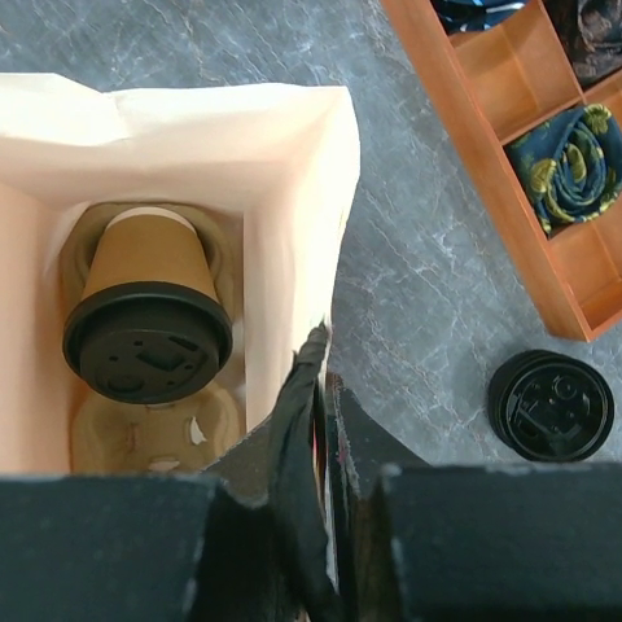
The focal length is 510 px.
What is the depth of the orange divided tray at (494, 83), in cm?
40.2
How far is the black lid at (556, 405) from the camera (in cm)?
39.9
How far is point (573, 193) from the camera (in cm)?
39.0
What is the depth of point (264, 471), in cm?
7.9
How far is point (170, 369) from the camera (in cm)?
23.3
